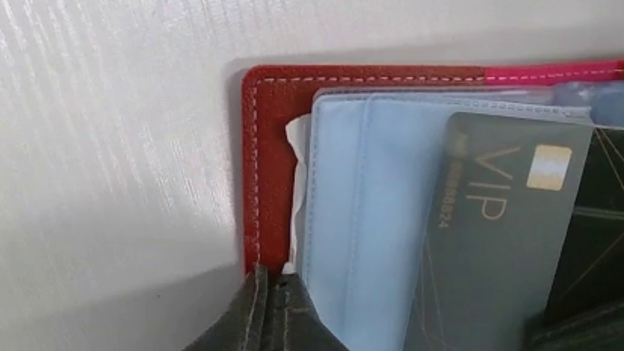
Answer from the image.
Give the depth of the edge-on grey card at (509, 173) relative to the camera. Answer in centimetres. 13.8 cm
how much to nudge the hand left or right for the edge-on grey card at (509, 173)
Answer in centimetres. right 5.4 cm
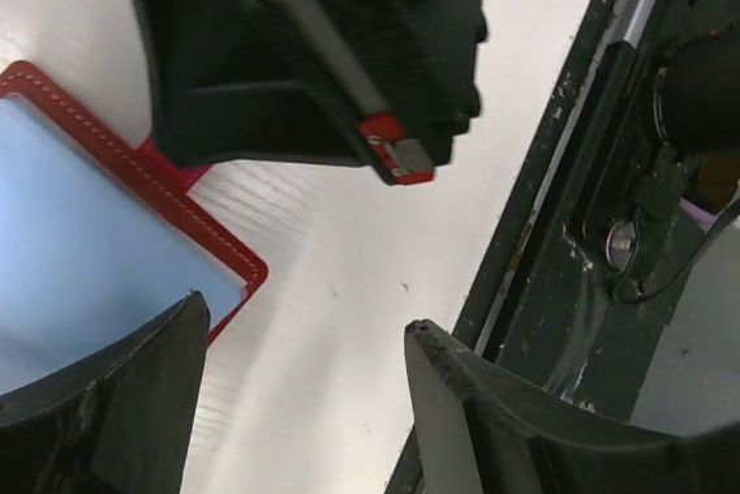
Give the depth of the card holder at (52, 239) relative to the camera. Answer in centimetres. 15.6 cm
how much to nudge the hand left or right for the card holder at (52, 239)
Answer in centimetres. left 7.8 cm
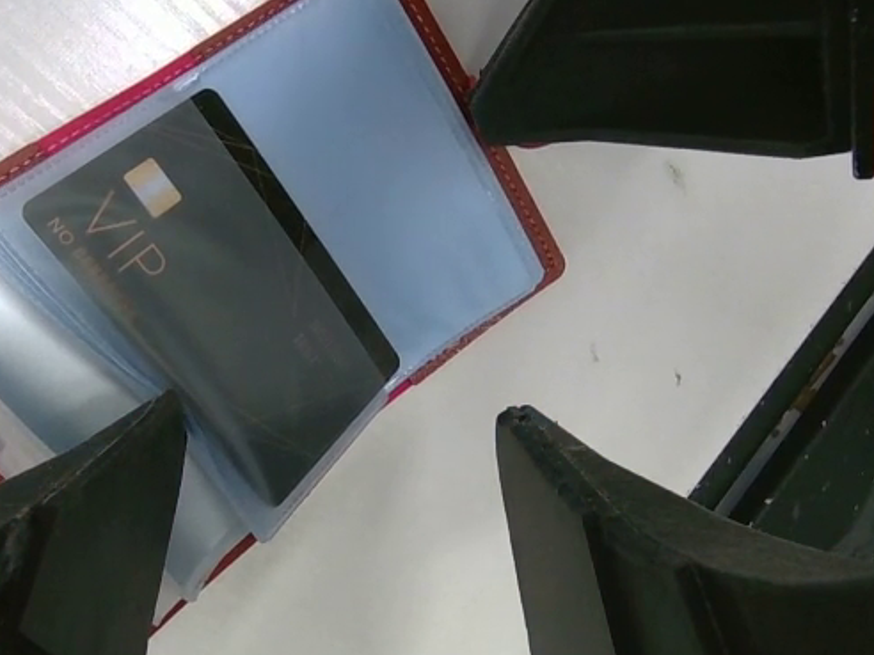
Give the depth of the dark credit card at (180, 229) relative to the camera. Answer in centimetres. 14.9 cm
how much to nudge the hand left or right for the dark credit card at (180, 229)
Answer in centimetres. left 3.6 cm
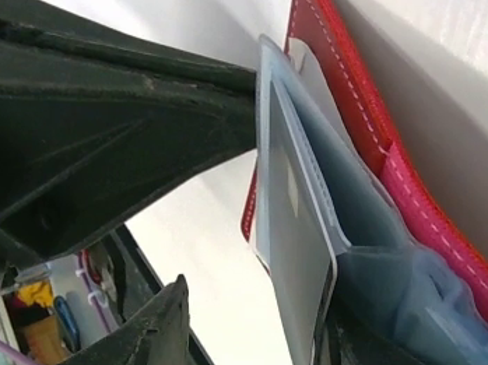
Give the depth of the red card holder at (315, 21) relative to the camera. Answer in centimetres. 12.7 cm
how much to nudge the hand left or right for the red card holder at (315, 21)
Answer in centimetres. right 1.7 cm
